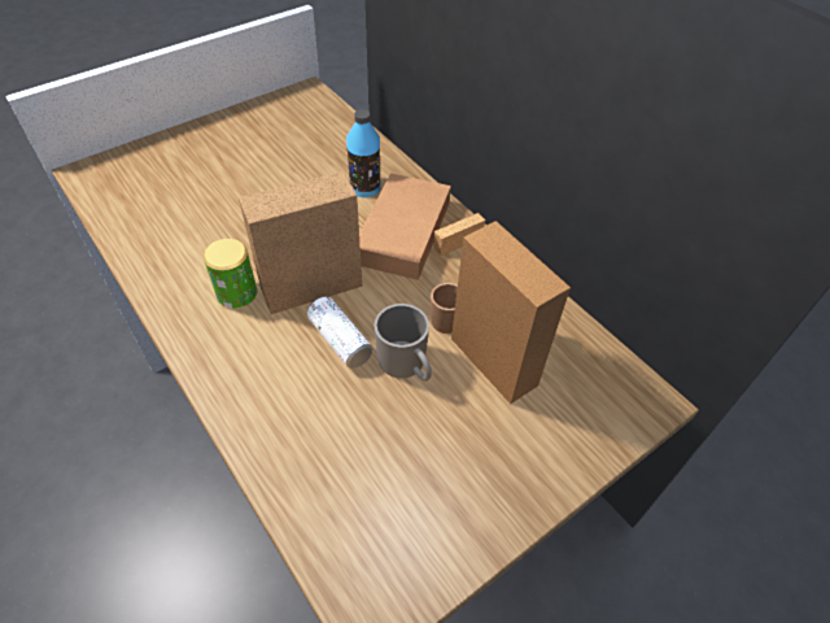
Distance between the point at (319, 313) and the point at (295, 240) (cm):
13.3
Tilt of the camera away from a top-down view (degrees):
39
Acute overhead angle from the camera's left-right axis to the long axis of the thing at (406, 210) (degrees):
73
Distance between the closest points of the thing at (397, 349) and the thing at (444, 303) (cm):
4.0
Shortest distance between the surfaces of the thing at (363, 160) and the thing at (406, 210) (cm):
2.2
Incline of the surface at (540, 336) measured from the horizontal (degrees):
90
